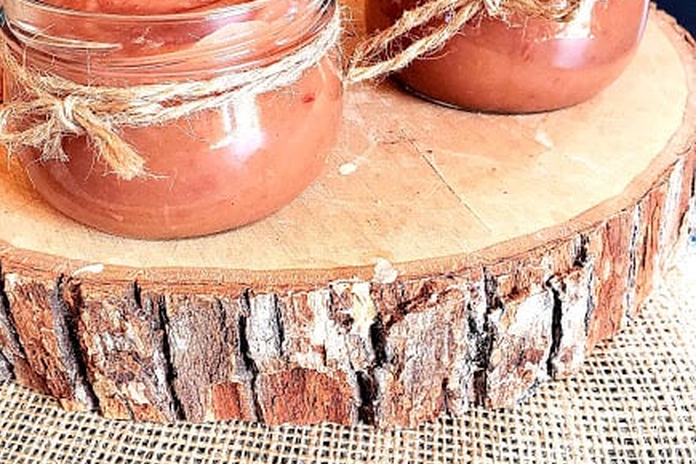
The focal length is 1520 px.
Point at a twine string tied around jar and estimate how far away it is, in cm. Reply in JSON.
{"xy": [132, 103], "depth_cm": 36.5}
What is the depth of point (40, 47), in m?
0.38
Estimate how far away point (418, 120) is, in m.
0.44
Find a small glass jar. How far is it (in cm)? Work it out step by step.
Location: (170, 72)
Edge pixels: (7, 98), (336, 47)
Size in the image = √((336 − 7)² + (98 − 47)²) = 333 px
Actual size ≈ 8.3 cm
Depth = focal length × actual size ÷ size in the image = 1520 × 8.3 ÷ 333 = 37.9 cm
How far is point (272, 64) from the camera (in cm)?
37.5
